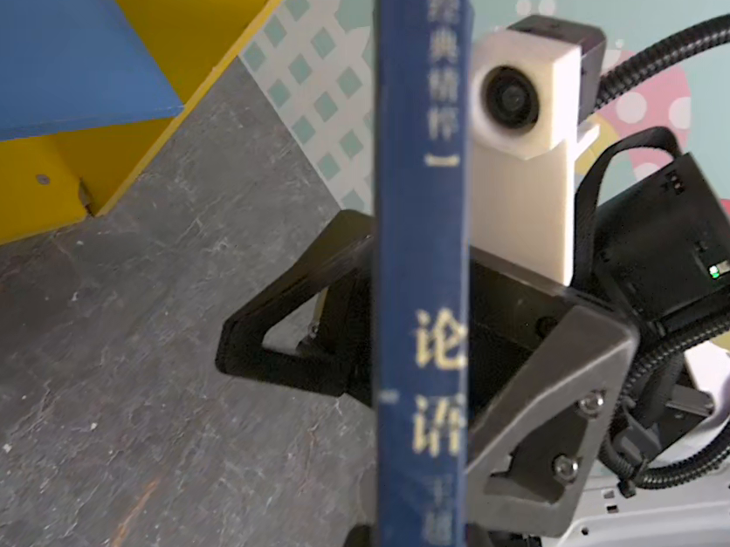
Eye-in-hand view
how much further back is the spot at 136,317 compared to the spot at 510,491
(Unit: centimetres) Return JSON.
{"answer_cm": 32.7}
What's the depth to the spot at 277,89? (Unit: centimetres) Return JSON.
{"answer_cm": 81.9}
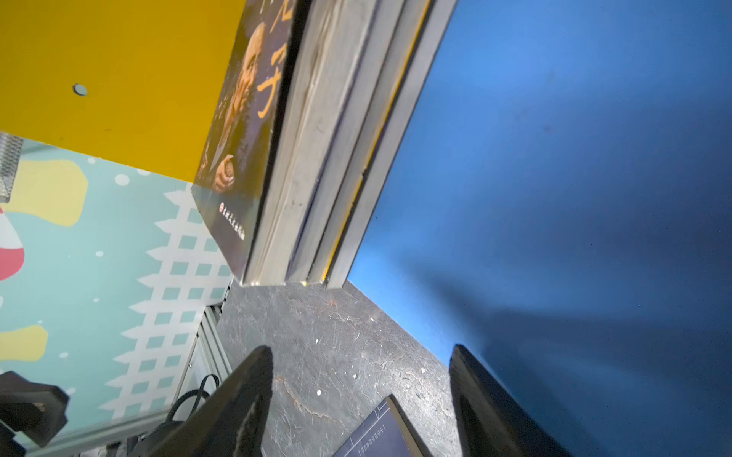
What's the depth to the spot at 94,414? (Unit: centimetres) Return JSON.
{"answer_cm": 56.5}
